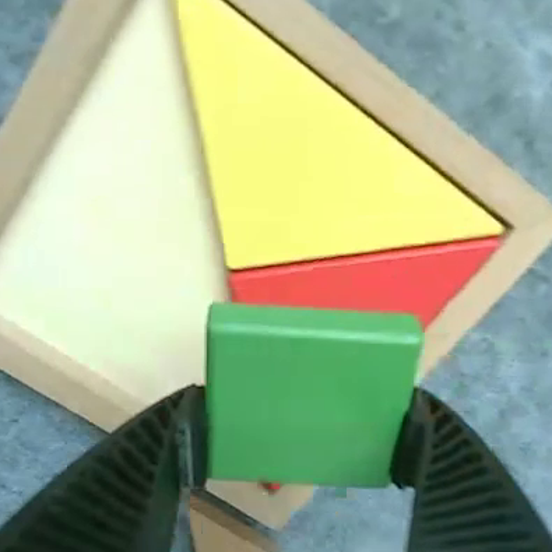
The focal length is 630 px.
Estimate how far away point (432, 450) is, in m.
0.104
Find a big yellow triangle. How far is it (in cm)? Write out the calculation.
Location: (312, 182)
Edges: (222, 237), (338, 92)
Apparent size = sqrt((338 - 222)^2 + (237 - 92)^2) = 186 px
True size ≈ 4.3 cm
Distance = focal length * true size / apparent size = 630 * 4.3 / 186 = 14.6 cm
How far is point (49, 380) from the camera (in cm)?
17.0
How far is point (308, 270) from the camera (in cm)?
15.4
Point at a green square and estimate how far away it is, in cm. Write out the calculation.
Location: (309, 386)
Edges: (207, 390), (408, 402)
Apparent size = sqrt((408 - 207)^2 + (402 - 390)^2) = 201 px
True size ≈ 3.7 cm
Distance = focal length * true size / apparent size = 630 * 3.7 / 201 = 11.6 cm
